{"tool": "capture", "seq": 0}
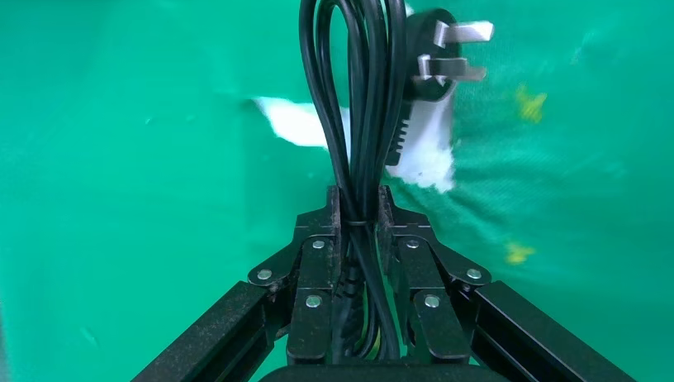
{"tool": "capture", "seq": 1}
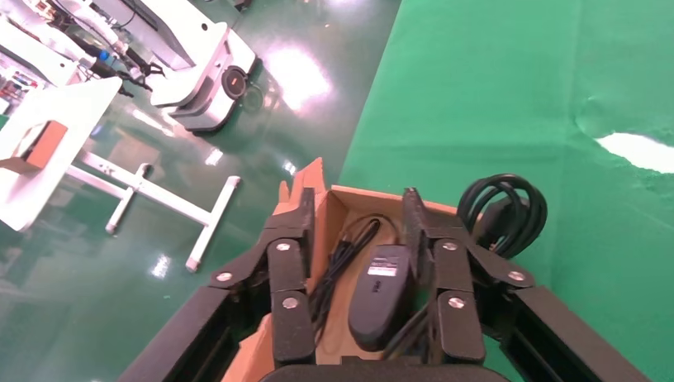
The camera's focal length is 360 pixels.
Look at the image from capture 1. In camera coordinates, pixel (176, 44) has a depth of 195.4 cm.
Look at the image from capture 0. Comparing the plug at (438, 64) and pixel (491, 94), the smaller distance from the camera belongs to the plug at (438, 64).
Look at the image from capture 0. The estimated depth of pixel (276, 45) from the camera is 22.0 cm.
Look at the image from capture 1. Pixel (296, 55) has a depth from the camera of 216.4 cm.
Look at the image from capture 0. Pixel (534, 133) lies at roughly 18.6 cm from the camera.
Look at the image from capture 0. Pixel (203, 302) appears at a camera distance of 27.0 cm.
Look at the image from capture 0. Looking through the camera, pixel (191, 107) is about 24.5 cm away.
